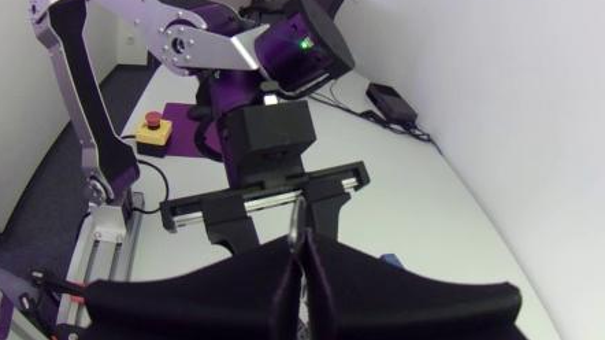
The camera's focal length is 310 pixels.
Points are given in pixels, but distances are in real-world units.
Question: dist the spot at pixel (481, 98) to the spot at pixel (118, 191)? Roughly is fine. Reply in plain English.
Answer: Around 0.97 m, point to point.

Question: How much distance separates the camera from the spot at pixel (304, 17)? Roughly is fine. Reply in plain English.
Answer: That's 0.19 m.

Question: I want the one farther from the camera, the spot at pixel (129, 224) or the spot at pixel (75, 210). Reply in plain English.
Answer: The spot at pixel (75, 210) is further.

